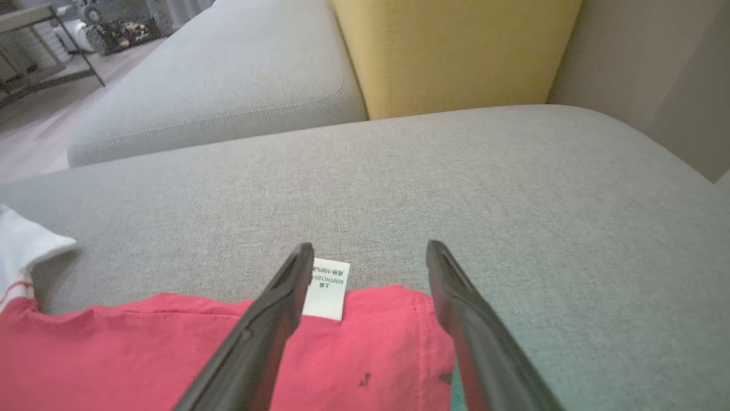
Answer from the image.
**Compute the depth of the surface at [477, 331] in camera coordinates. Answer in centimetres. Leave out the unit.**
7.2

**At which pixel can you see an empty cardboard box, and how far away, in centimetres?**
empty cardboard box not found

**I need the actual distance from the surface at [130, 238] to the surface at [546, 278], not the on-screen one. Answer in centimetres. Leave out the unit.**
30.6

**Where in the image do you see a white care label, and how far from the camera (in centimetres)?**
[325, 287], 16.7 centimetres

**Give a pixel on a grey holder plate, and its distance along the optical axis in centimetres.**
can't see any grey holder plate

